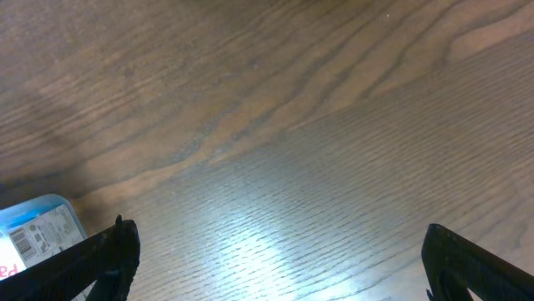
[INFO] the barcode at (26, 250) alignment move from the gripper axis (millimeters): left: 185 and down: 88
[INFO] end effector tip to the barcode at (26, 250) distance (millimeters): 221
